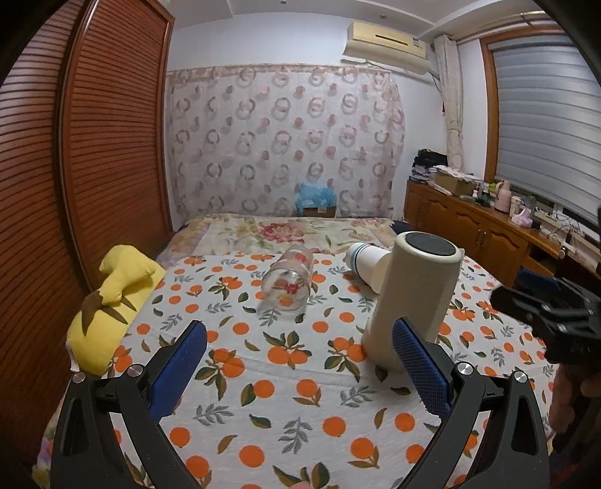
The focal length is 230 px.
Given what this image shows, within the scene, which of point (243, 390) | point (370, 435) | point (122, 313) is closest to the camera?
point (370, 435)

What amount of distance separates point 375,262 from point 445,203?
1.755 metres

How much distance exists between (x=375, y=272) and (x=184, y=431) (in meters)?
0.313

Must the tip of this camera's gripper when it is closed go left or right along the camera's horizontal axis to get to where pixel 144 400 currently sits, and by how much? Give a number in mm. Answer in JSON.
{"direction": "left", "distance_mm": 51}

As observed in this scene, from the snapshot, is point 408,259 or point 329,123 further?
point 329,123

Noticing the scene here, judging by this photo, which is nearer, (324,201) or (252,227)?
(252,227)

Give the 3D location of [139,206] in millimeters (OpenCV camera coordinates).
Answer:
(-771, -236, 892)

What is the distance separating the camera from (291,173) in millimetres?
2089

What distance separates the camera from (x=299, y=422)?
167 millimetres

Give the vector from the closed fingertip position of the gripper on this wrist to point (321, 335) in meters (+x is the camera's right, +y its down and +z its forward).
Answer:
(0.026, 0.062, 0.142)

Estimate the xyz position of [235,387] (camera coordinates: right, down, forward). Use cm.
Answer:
(-6.5, 13.1, 19.8)

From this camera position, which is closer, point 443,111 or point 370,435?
point 370,435

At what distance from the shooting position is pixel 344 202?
222.9 centimetres

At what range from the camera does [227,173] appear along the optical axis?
2011 millimetres

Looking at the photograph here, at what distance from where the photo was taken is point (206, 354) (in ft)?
0.761

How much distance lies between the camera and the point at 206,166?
1951 mm

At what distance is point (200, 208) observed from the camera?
2.121 m

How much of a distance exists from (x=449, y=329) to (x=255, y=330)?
0.266 metres

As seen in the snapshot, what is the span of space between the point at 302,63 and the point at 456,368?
2.398 meters

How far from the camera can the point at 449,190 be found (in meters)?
1.568

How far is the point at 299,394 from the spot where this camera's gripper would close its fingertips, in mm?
119

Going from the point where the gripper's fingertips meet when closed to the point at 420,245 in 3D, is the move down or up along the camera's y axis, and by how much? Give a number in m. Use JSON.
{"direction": "up", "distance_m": 0.045}

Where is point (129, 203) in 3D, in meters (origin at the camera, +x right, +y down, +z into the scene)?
(-0.760, -0.232, 0.800)

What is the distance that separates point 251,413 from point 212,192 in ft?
7.205

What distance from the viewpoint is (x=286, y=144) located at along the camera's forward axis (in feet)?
6.426

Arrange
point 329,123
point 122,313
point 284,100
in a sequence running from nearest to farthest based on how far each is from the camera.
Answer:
point 122,313, point 284,100, point 329,123

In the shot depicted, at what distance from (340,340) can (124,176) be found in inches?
40.90
